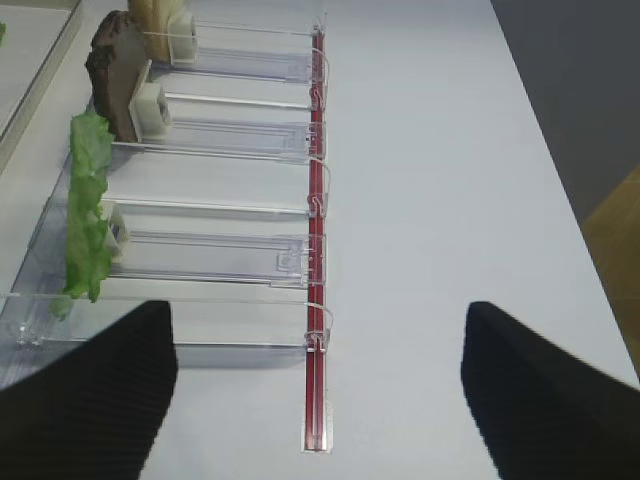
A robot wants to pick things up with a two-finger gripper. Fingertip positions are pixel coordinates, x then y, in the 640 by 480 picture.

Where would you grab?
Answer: [[45, 201], [135, 189]]

